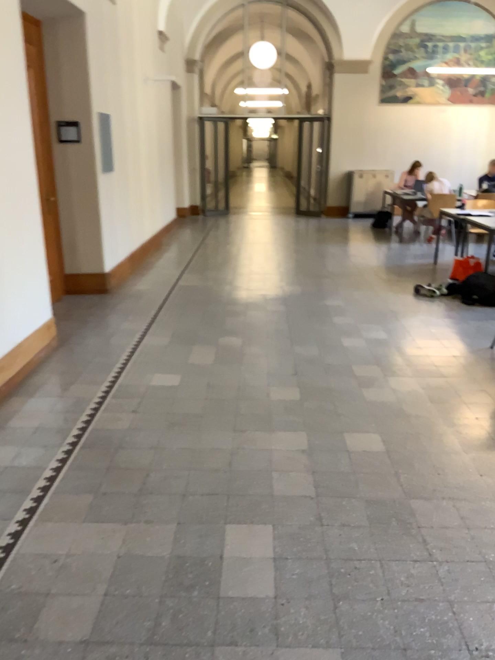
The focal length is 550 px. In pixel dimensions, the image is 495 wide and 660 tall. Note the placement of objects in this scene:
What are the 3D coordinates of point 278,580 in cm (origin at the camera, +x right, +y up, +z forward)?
(12, -93, 201)

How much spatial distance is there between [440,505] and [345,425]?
0.80m

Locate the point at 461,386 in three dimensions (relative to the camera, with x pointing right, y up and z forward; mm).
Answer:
(1416, -421, 3646)

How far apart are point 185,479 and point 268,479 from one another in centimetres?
39

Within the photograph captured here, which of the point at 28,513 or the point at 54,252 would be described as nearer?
the point at 28,513

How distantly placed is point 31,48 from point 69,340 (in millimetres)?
2277

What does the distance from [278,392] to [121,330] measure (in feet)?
5.68

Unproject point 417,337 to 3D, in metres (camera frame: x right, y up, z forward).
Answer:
(1.41, -0.12, 4.56)

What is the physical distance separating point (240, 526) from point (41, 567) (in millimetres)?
777

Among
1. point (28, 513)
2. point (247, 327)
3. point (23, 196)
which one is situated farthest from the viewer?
point (247, 327)

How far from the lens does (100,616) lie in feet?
6.09

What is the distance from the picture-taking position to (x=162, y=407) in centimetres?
334

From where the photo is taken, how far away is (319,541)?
7.23 ft

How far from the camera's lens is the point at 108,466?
8.91ft

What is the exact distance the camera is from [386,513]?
2383 mm

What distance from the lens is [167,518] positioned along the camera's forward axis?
92.3 inches

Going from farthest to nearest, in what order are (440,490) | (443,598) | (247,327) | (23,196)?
(247,327) → (23,196) → (440,490) → (443,598)

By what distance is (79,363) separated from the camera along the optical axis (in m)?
3.98

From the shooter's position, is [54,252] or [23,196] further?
[54,252]

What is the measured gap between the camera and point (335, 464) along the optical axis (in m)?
2.76

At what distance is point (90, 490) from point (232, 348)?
194 centimetres

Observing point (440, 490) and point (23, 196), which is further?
point (23, 196)

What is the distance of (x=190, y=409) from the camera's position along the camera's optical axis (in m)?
3.32
